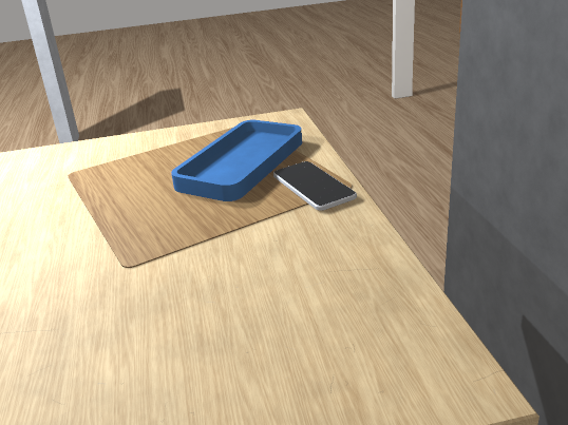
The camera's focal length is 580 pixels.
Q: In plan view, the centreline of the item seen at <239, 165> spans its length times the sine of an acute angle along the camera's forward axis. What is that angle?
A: About 63°
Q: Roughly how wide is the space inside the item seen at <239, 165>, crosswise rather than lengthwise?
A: About 0.107 m
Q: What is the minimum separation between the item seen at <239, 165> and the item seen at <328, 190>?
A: About 0.011 m
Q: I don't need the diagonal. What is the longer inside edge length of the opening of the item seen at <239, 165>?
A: About 0.229 m
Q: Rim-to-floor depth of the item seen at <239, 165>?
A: About 0.019 m
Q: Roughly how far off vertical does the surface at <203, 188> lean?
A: About 1°
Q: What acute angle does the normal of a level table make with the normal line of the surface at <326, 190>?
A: About 0°
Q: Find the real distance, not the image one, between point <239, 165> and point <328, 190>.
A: About 0.175 m
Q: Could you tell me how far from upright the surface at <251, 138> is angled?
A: About 90°
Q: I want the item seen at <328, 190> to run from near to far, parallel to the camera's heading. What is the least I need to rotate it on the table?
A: About 27°
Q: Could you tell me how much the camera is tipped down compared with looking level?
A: About 30°
